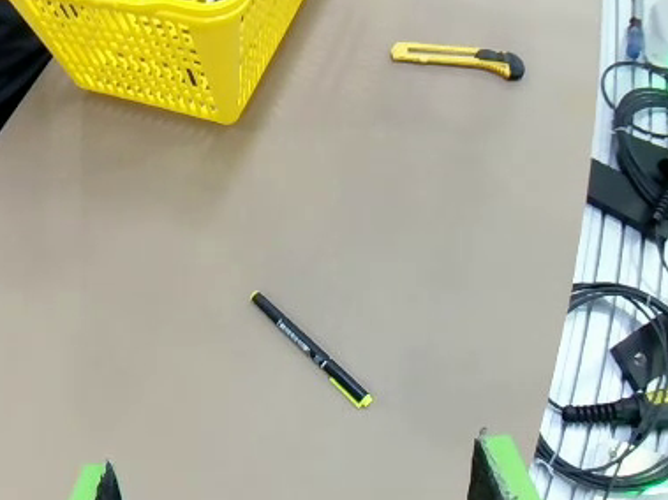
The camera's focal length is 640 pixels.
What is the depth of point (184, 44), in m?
0.498
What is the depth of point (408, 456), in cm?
47.6
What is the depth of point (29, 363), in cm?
53.3
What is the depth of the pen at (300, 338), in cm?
53.5
